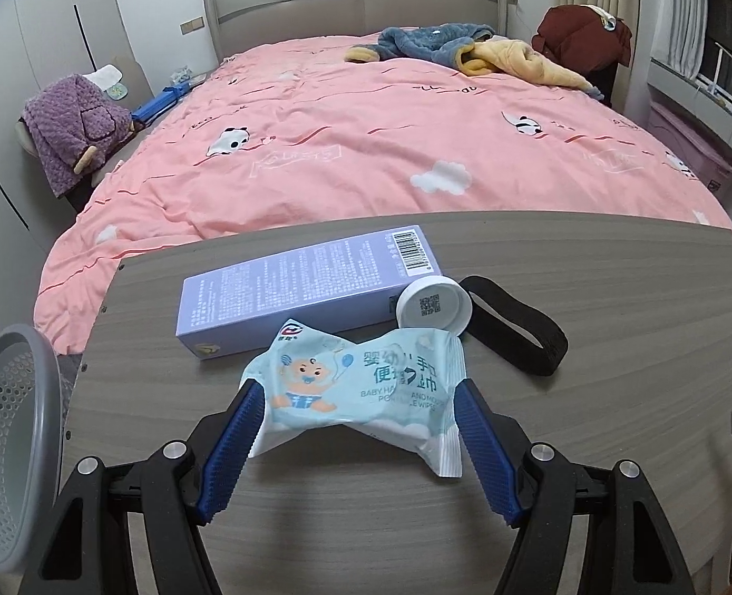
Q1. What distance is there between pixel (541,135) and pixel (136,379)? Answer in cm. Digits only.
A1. 64.6

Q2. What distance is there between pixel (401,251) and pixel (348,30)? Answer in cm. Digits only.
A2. 200.8

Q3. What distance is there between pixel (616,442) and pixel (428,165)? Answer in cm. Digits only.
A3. 37.1

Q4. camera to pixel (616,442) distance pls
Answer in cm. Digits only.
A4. 12.9

